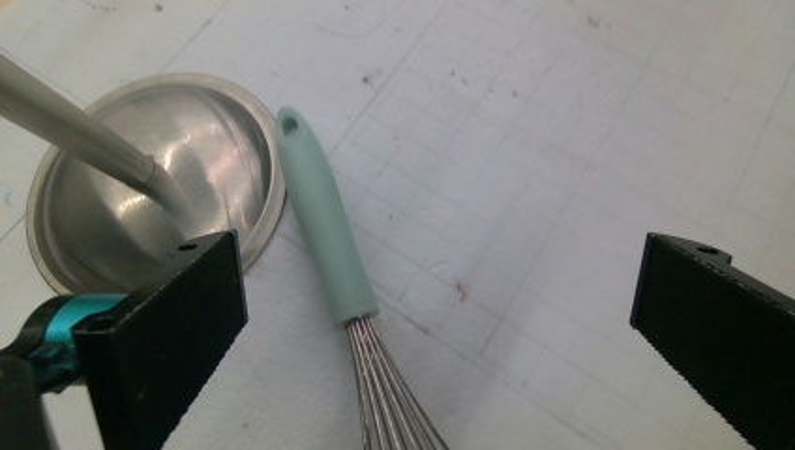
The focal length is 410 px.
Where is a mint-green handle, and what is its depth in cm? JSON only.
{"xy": [314, 192], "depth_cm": 20.4}
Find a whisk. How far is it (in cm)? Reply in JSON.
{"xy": [396, 422], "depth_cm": 18.5}
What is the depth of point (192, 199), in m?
0.22
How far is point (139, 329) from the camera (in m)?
0.06
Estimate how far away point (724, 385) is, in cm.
6.4
